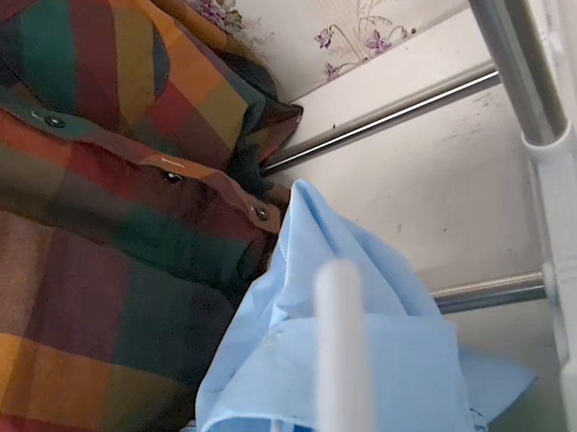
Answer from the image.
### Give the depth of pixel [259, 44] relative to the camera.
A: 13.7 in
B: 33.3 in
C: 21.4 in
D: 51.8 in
C

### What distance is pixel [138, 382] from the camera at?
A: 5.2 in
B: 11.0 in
B

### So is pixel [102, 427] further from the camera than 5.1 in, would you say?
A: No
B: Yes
B

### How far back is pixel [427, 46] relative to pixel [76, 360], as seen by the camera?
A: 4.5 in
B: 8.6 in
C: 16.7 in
B

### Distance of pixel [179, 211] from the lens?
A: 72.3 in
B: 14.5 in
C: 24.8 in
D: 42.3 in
B

